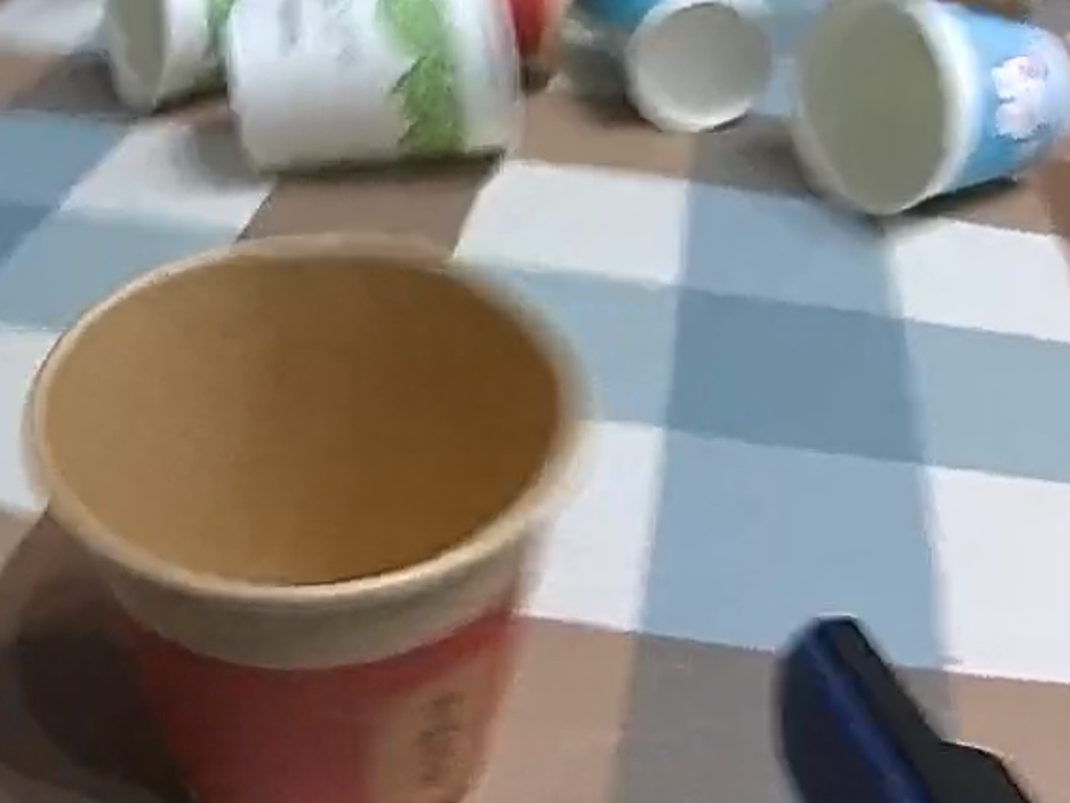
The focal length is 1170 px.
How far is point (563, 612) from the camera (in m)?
0.221
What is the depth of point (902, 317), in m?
0.302
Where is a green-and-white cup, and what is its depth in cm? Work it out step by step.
Pixel: (375, 69)
Opposite edges: (230, 99), (516, 41)
Span in the image = √((516 − 230)² + (99 − 41)²) = 292 px
Actual span ≈ 8.7 cm
Depth = focal length × actual span / span in the image = 1170 × 8.7 / 292 = 34.9 cm
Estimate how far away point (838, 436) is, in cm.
26.2
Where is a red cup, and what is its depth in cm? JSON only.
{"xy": [303, 453], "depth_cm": 18.9}
